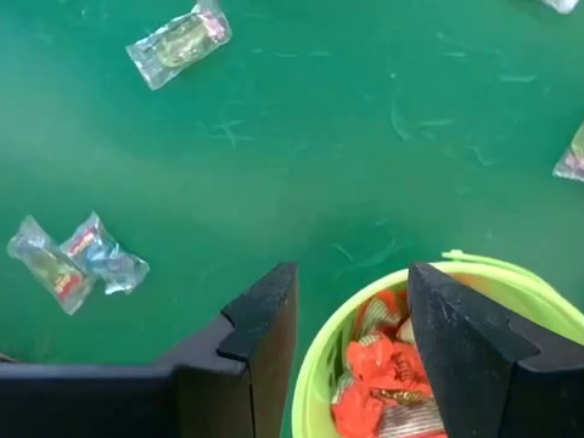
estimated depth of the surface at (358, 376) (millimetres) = 229
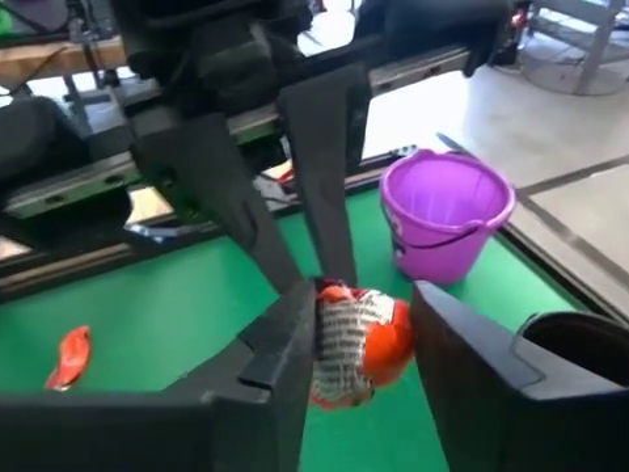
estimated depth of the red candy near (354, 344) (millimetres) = 102
